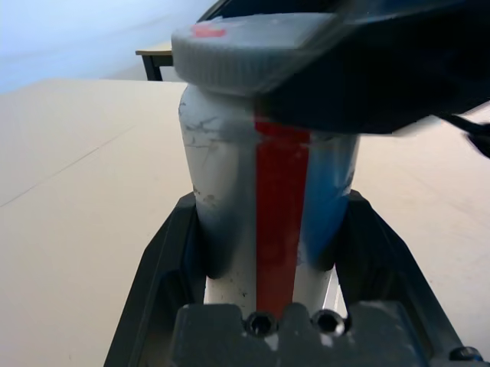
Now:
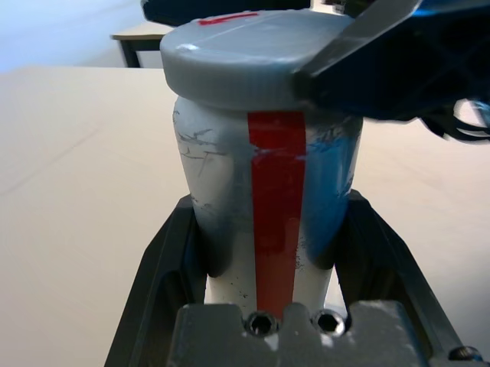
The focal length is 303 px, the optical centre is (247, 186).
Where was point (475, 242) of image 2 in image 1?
out of view
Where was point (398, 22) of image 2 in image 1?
moved
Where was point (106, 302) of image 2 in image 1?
[105, 319]
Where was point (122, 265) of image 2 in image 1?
[125, 280]
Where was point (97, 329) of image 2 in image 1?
[92, 349]
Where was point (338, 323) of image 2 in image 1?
on the gripper
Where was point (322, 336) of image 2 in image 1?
on the gripper
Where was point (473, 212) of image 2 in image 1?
out of view
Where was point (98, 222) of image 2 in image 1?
[105, 233]
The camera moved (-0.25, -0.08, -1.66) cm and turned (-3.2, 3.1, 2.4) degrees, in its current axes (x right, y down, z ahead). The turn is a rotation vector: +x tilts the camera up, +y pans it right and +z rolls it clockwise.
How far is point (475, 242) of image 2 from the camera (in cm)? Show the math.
Match in image 1: out of view, so can't triangulate
Estimated depth ≈ 28.2 cm
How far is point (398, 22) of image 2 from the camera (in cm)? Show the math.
Match in image 1: it moved, so can't triangulate
Estimated depth ≈ 6.0 cm
